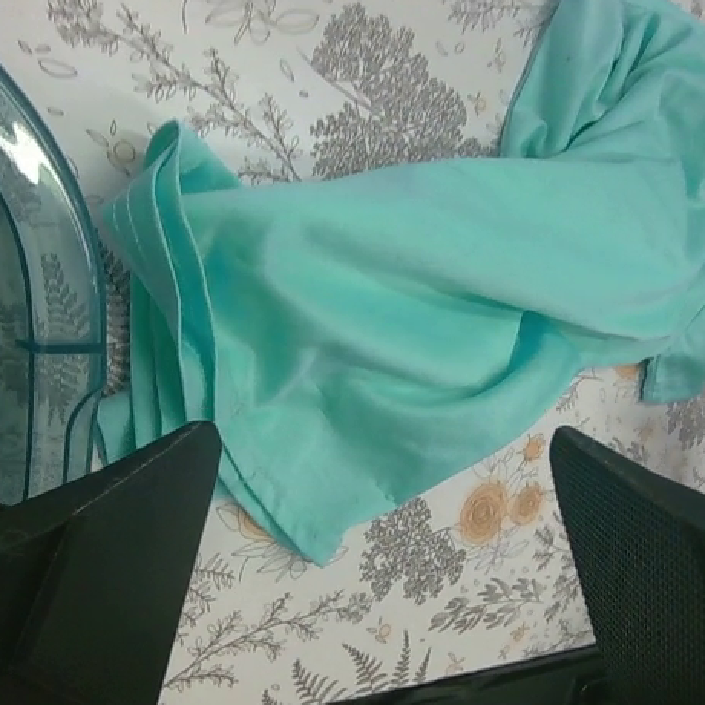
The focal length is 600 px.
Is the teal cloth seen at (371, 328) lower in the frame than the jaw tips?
No.

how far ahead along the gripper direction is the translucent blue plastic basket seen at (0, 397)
About 37 mm along the axis.

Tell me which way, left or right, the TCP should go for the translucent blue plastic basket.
The translucent blue plastic basket? left.

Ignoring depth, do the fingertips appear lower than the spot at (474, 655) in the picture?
No.

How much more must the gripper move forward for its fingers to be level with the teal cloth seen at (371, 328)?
Estimated 94 mm.

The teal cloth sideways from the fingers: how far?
From here, 5 mm left.

